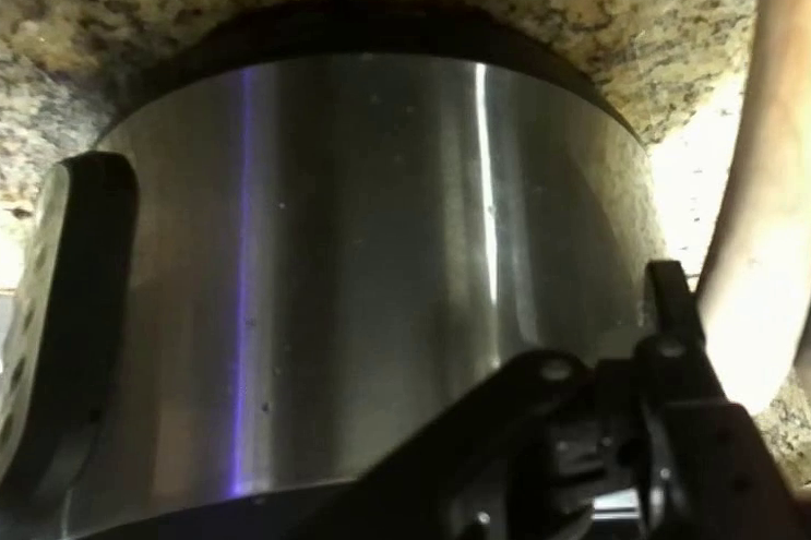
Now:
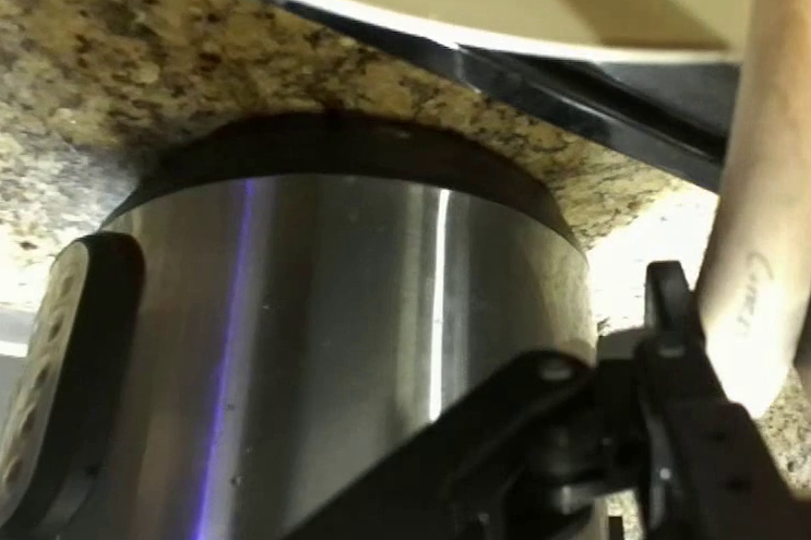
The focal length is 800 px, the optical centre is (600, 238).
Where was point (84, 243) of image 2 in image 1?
[64, 165]
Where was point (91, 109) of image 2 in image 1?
[58, 19]
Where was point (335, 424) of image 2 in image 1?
[381, 333]
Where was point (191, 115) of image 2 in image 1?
[175, 16]
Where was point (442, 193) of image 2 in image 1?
[477, 68]
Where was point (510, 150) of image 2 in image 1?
[546, 32]
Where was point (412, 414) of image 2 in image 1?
[470, 313]
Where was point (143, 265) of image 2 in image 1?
[134, 180]
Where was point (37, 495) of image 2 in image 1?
[32, 451]
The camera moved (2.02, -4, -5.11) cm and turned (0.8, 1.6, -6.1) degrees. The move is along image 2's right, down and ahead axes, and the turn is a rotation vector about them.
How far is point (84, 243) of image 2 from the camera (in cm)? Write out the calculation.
Same point in image 1: (64, 165)
Lens distortion: small
Without the rotation = (64, 165) rotated by (-0.8, -1.6, 6.1) degrees = (42, 116)
Disparity in y = 116 − 243 = -127 px
Pixels from centre = 116 − 238 = -122 px
Depth = (focal length × move down − pixels from centre × move ahead) ÷ disparity = (800 × (-4) − (-122) × (-5.11)) ÷ (-127) = (-3200 − 623.42) ÷ (-127) = -3823.42 ÷ (-127) = 30.1 cm
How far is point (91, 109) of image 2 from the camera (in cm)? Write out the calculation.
Same point in image 1: (58, 19)
Lens distortion: small
Without the rotation = (58, 19) rotated by (-0.8, -1.6, 6.1) degrees = (54, -31)
Disparity in y = -31 − 109 = -140 px
Pixels from centre = -31 − 238 = -269 px
Depth = (focal length × move down − pixels from centre × move ahead) ÷ disparity = (800 × (-4) − (-269) × (-5.11)) ÷ (-140) = (-3200 − 1374.59) ÷ (-140) = -4574.59 ÷ (-140) = 32.7 cm
